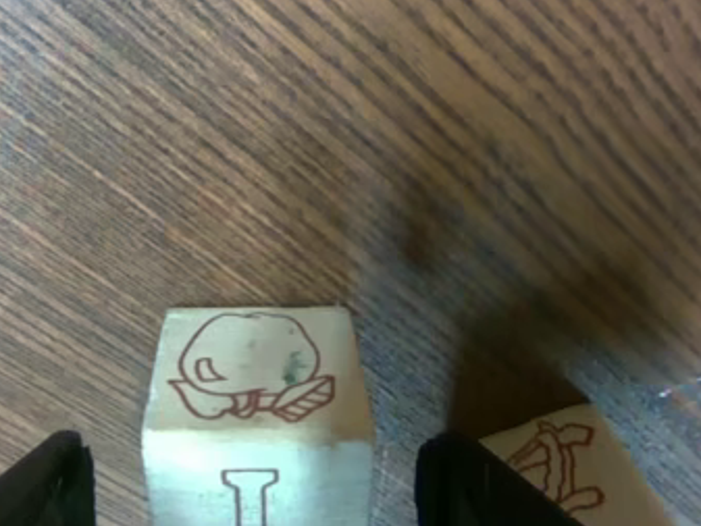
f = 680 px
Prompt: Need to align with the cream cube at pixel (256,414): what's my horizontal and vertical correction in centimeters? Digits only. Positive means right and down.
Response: (0.0, -1.1)

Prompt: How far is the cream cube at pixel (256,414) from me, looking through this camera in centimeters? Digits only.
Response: 8.9

